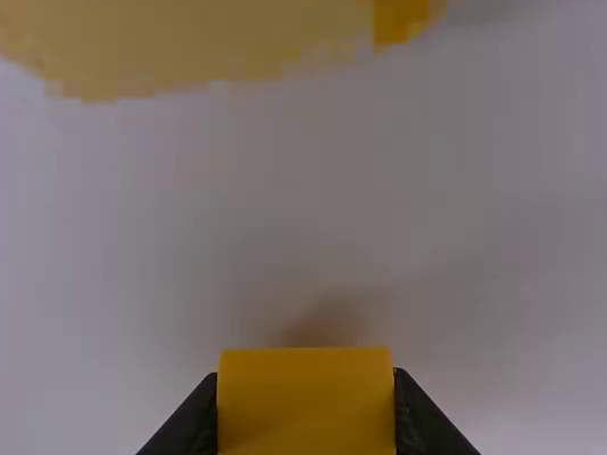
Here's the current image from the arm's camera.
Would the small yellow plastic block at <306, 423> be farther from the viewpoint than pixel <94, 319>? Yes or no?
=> No.
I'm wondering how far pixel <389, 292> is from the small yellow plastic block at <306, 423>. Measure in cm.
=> Close to 3.1 centimeters.
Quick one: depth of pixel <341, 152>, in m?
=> Roughly 0.077 meters from the viewpoint.
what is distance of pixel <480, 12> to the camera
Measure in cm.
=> That's 6.4 centimeters.
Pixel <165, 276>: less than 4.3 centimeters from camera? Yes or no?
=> No.
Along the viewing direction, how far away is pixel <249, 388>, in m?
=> It's roughly 0.079 meters from the lens.
